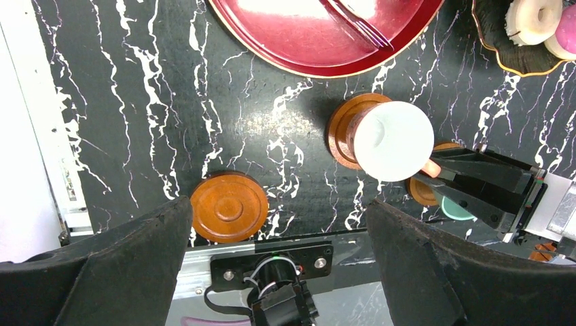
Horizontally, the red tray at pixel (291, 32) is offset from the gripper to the right.
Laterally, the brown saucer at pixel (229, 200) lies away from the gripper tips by 7 centimetres left.
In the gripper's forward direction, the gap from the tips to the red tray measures 25 centimetres.
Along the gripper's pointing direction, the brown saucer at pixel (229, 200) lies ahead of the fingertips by 14 centimetres.
